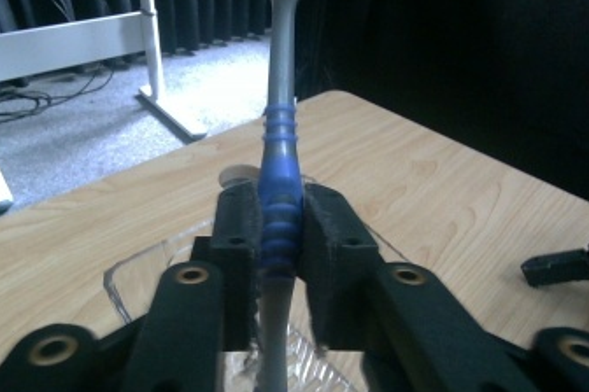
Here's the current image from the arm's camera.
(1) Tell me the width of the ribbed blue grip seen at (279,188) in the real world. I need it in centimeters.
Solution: 1.2 cm
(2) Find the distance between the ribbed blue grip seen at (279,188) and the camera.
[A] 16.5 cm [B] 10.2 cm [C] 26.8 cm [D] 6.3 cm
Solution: B
